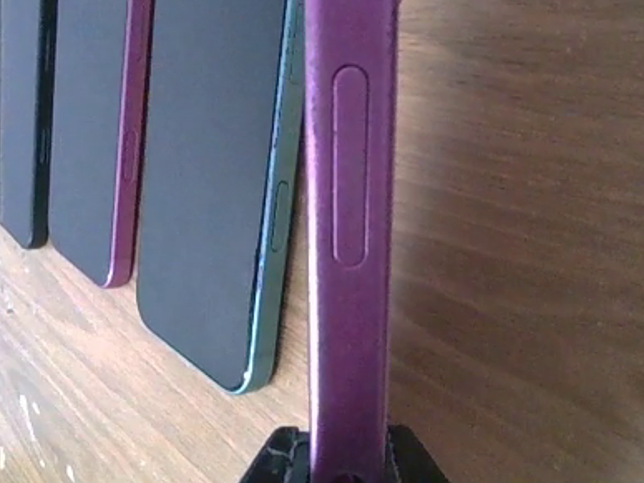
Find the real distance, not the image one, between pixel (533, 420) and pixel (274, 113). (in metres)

~0.088 metres

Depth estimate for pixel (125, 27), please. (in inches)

~8.4 inches

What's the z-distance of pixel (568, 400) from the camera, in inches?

~4.3 inches

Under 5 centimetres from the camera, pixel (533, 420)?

no

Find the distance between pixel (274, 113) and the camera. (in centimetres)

~15.4 centimetres

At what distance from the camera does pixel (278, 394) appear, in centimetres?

~17.2 centimetres

